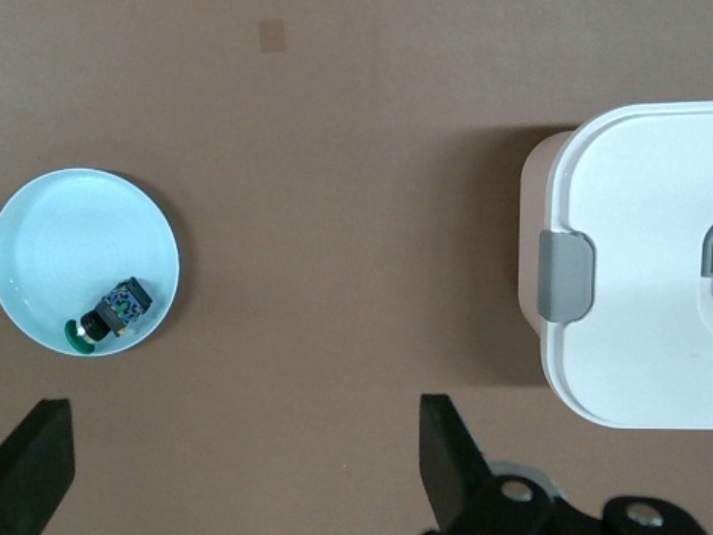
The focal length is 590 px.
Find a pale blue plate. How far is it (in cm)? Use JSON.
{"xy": [55, 240], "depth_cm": 57.8}
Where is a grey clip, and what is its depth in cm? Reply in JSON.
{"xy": [564, 275], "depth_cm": 41.2}
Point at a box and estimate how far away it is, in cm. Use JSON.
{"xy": [663, 195], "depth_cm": 40.3}
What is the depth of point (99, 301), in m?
0.58
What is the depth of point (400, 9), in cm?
54.0
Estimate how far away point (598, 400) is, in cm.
42.2
